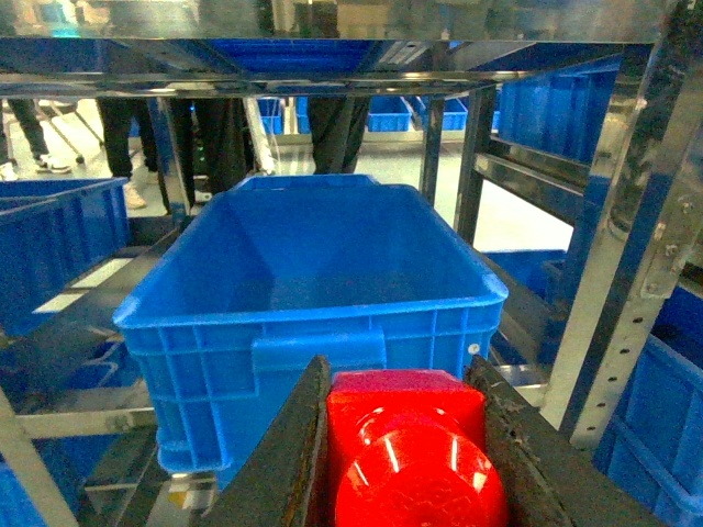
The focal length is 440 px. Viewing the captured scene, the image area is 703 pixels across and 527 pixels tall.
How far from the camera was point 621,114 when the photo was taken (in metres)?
0.42

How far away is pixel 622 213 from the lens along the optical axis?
17.61 inches

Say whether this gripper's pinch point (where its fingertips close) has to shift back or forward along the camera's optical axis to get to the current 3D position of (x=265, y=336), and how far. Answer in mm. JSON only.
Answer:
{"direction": "forward", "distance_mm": 242}

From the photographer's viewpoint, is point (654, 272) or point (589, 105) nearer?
point (654, 272)

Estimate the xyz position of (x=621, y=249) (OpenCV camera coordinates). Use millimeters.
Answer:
(281, -27, 466)

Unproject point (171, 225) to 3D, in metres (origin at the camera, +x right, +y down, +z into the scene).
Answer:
(-0.504, -0.134, 1.201)

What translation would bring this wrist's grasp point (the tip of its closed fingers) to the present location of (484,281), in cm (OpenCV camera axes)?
(10.6, -1.7, 29.5)

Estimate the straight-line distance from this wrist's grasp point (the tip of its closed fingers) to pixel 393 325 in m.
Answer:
0.25

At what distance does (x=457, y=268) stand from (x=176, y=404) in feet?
1.01

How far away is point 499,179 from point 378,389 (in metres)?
1.00

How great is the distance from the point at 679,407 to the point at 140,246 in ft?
4.02

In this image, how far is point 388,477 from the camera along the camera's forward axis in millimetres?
66

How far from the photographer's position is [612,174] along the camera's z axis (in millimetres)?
433

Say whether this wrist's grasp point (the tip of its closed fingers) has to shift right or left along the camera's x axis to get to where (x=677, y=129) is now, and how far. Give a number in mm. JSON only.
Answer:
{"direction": "right", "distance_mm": 291}

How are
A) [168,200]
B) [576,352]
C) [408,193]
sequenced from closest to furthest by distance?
1. [576,352]
2. [408,193]
3. [168,200]

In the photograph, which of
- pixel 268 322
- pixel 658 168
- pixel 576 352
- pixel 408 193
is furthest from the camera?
pixel 408 193

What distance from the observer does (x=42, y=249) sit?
78.9 cm

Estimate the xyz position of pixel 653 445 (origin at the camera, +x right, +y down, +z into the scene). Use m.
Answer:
(0.433, 0.249, 0.642)

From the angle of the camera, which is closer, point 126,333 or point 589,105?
point 126,333

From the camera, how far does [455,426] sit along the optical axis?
80mm

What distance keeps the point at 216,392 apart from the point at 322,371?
306 millimetres

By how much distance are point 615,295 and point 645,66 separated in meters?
0.25

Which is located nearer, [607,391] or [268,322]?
[268,322]

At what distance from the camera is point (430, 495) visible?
64mm

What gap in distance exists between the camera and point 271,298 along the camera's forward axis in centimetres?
73.5

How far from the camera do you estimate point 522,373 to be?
562mm

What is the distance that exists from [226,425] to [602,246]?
1.343ft
